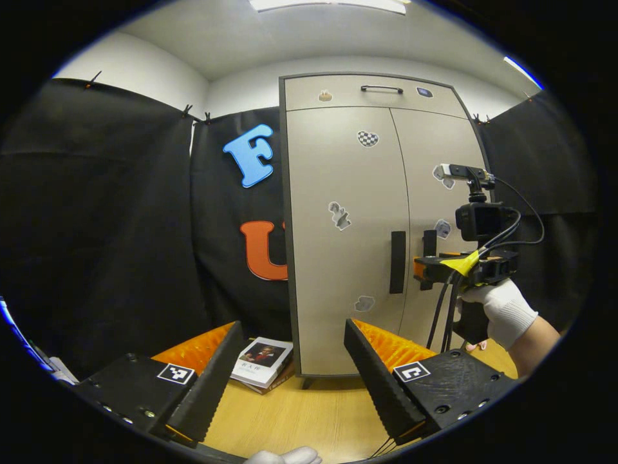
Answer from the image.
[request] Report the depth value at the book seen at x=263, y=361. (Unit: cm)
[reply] It's roughly 53.5 cm from the lens.
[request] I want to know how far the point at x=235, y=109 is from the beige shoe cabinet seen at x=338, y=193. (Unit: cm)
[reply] Straight line: 127.3 cm.
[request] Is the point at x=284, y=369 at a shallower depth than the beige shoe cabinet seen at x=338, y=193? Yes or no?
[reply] no
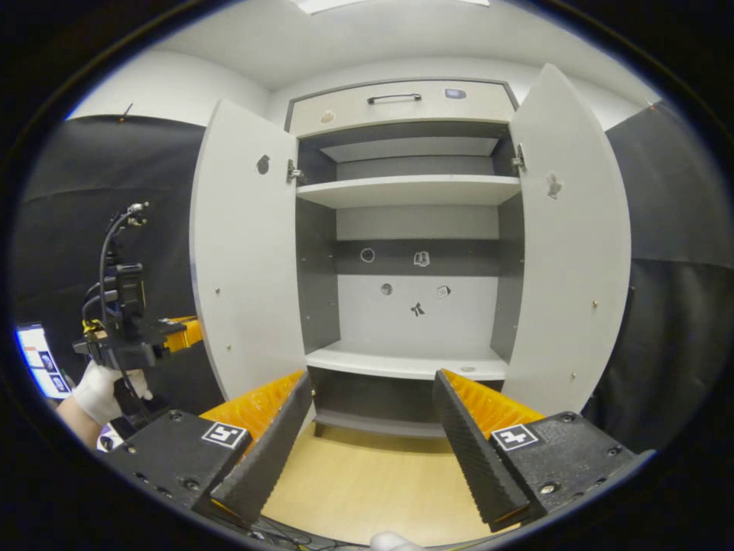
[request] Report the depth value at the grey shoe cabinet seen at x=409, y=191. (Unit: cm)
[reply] It's roughly 36.5 cm from the lens.
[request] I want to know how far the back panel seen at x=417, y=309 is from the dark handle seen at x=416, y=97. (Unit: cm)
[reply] Straight line: 48.6 cm.
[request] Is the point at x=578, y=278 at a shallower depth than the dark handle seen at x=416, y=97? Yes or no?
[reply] yes
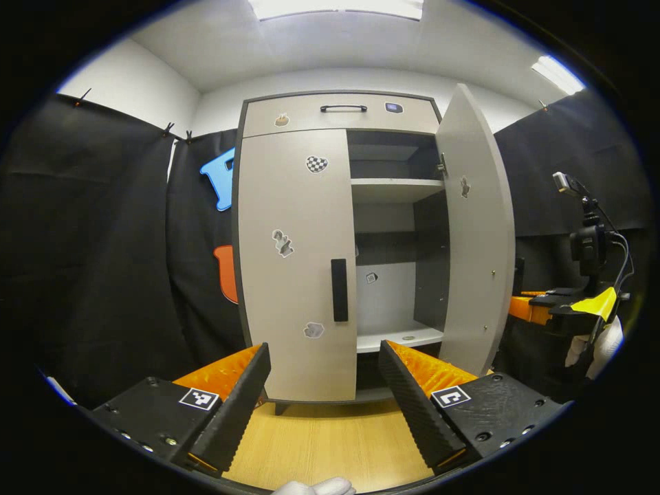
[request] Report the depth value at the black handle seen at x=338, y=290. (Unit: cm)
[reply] It's roughly 42.5 cm from the lens.
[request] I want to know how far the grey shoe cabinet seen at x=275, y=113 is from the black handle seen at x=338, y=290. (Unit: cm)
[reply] Straight line: 50.3 cm.
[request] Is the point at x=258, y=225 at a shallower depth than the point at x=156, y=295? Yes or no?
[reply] yes
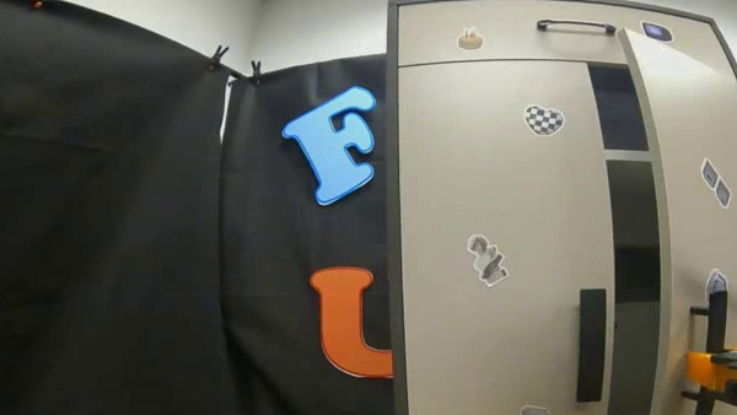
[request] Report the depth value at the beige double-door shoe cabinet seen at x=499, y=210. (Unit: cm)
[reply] It's roughly 43.4 cm from the lens.
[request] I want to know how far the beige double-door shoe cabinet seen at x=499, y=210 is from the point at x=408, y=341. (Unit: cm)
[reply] Straight line: 20.5 cm.
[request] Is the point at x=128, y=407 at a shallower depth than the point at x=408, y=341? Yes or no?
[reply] no
